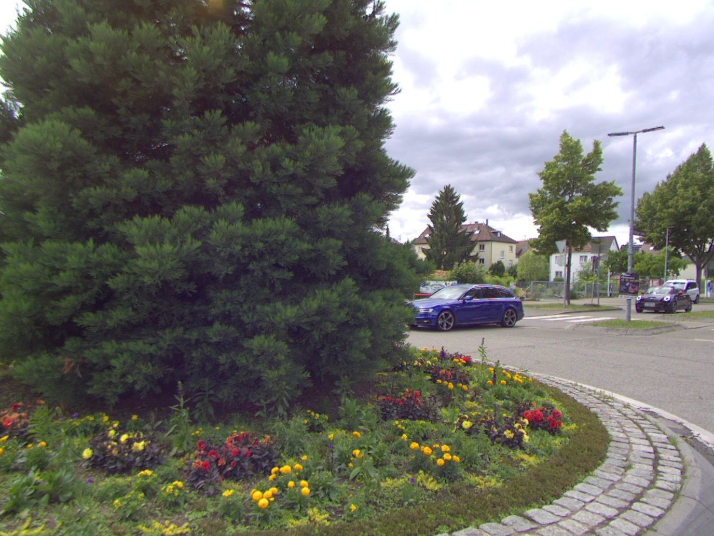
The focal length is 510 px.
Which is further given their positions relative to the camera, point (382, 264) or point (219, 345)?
point (382, 264)

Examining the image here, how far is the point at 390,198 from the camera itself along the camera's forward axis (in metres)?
7.16

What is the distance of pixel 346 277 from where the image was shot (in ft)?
16.1

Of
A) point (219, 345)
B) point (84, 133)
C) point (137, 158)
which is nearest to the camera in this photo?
point (219, 345)

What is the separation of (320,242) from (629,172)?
52.9 feet

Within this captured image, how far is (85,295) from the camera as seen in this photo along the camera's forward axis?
4320mm

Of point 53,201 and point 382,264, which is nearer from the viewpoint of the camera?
point 53,201

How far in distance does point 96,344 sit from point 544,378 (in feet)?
18.9

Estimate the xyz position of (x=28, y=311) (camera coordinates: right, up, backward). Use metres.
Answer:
(-2.90, -0.37, -4.29)

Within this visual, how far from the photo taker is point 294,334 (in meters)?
4.95

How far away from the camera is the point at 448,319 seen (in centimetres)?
1643

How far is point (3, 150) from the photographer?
4.69m

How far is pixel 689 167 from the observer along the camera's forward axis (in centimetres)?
4723

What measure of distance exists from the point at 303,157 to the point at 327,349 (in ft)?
5.93

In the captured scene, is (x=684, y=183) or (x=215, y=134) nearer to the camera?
(x=215, y=134)

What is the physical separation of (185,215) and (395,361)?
3.84 meters

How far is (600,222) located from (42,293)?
31.9 metres

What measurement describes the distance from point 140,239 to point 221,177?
1232 millimetres

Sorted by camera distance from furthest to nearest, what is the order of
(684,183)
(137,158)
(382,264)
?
(684,183) → (382,264) → (137,158)

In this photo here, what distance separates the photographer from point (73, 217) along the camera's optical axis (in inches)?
180

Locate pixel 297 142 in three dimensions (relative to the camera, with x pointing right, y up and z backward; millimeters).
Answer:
(-574, 1148, -4844)

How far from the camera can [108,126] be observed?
493 cm

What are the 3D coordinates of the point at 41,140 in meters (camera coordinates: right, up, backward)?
(-2.66, 1.03, -4.12)
